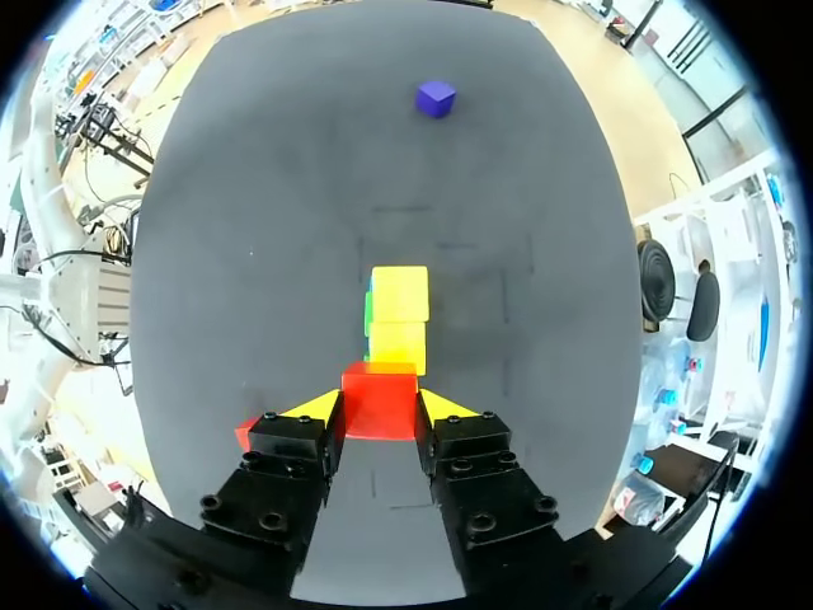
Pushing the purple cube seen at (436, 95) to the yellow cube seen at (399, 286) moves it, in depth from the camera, closer
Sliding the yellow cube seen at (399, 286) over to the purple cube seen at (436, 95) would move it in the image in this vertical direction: up.
